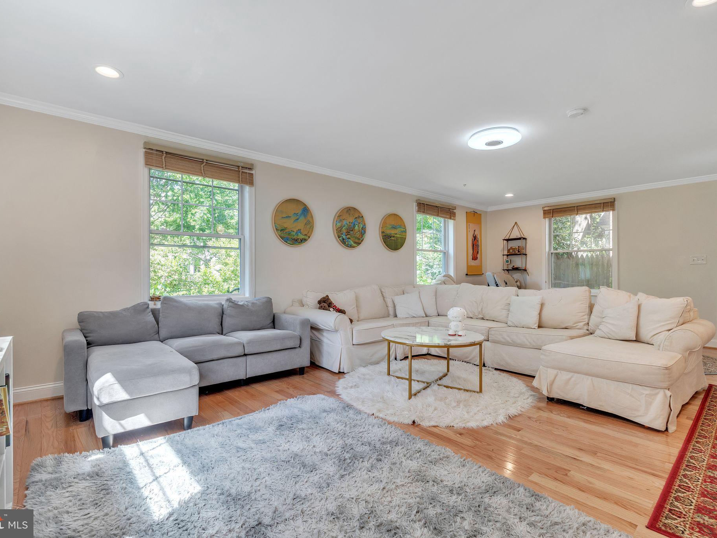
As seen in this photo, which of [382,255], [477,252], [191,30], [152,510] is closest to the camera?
[152,510]

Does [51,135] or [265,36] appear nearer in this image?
[265,36]

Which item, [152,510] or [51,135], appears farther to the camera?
[51,135]

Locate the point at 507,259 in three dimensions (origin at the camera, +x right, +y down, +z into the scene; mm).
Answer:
(2909, -188, 7309)

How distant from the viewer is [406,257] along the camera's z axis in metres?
6.06

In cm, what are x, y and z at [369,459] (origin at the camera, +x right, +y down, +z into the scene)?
(6, 108, 210)

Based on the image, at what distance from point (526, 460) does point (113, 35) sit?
339cm

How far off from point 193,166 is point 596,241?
6183mm

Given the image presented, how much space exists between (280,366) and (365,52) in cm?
276

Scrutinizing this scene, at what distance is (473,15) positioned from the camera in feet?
6.33

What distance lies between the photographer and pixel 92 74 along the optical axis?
8.09 feet

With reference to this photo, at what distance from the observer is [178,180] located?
12.2 ft

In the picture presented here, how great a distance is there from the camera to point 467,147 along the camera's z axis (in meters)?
3.99

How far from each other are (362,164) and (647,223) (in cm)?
444

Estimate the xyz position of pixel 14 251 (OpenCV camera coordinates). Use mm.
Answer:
(-2718, -138, 2844)

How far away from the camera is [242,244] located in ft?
13.7

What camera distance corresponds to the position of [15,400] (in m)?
2.88

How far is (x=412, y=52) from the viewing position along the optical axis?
88.6 inches

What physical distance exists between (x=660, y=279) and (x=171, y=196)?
22.0 ft

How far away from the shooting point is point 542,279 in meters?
6.82

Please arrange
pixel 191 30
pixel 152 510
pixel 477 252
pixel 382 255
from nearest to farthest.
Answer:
pixel 152 510 < pixel 191 30 < pixel 382 255 < pixel 477 252

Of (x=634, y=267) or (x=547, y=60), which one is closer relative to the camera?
(x=547, y=60)

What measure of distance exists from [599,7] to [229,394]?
11.8ft
